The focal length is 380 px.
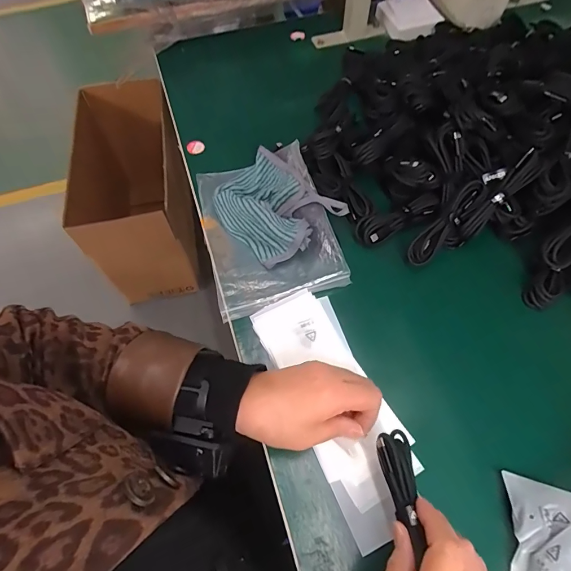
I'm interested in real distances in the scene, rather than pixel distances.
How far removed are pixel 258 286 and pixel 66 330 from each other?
19.2 centimetres

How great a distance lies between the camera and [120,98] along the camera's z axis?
42.72 inches

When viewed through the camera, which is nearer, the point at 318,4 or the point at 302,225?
the point at 302,225

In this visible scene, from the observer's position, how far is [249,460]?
0.327 m

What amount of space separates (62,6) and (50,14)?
9.6 cm

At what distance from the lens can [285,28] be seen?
65.7 cm

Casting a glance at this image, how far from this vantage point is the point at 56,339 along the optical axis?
1.021 ft

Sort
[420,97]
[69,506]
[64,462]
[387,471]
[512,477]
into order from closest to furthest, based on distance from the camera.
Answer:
[69,506] → [64,462] → [387,471] → [512,477] → [420,97]

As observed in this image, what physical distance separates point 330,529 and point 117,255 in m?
0.898

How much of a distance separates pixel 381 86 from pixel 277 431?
0.477 metres

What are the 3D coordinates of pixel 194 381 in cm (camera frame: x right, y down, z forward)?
(-7.2, 7.5, 29.9)

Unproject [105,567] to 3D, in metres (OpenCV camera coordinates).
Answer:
(-0.079, 0.123, 0.166)

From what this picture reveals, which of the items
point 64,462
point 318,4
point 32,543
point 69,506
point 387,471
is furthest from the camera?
point 318,4

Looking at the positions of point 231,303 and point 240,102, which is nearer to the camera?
point 231,303

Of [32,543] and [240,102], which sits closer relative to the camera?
[32,543]

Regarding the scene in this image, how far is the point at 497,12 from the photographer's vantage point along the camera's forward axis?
620mm

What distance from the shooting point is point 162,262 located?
1.090 meters

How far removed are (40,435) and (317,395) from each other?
178 mm

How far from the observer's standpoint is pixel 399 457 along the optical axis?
0.962 ft

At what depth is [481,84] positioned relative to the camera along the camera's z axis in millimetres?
465

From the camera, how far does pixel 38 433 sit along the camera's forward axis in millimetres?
192

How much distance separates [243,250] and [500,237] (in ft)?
0.976

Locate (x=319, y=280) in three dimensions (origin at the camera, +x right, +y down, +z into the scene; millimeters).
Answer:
(38, -6, 420)
